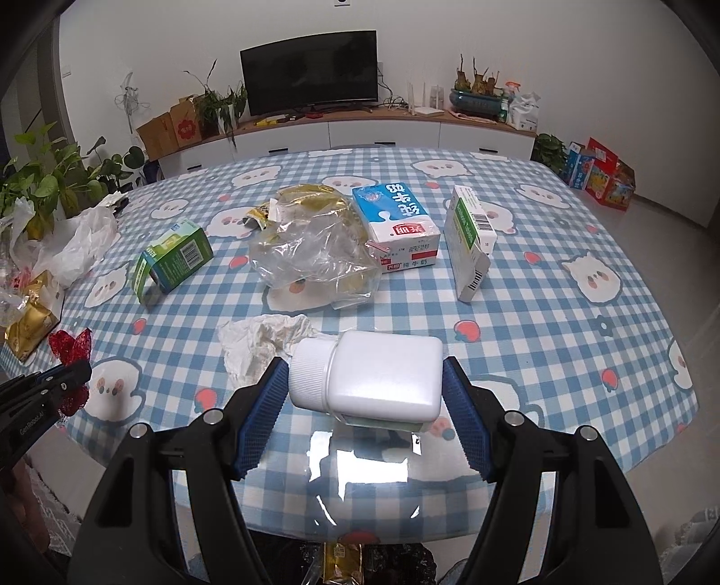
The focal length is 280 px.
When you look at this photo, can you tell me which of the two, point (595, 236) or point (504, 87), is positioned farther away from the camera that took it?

point (504, 87)

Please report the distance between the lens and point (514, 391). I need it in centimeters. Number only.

18.5

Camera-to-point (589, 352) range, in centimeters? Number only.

19.8

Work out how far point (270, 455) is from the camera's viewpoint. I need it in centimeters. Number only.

16.0

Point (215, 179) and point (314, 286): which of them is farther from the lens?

point (215, 179)

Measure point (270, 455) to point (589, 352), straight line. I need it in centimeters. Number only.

28.7

